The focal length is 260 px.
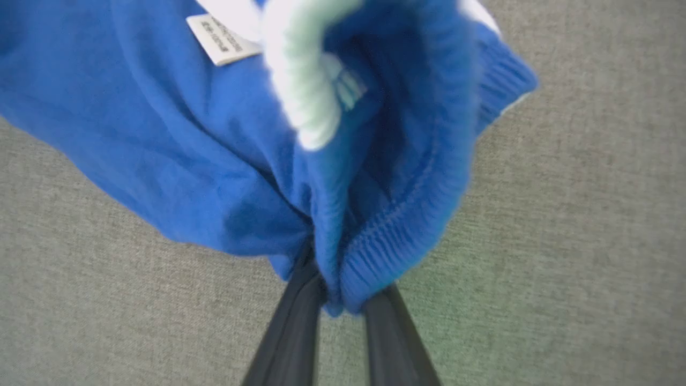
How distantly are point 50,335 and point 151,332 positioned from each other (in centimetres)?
6.1

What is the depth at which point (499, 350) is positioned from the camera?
10.1cm

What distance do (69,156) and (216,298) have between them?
8.3 centimetres

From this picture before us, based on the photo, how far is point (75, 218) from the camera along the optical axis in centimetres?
11.5

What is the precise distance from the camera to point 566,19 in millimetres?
107

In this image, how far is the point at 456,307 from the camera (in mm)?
102

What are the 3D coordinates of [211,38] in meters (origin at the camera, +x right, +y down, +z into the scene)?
(-0.048, -0.056, 0.096)

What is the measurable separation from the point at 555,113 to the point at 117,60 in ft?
0.580

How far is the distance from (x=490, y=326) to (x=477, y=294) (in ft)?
0.044

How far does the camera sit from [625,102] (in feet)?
0.334

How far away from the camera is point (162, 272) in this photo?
112mm

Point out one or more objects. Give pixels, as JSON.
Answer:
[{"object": "garment", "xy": [214, 133]}]

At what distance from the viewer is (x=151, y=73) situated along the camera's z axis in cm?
9.9

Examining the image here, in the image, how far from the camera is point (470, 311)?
102 mm

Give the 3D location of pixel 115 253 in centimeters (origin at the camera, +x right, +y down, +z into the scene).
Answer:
(-10.0, 2.7, 11.4)
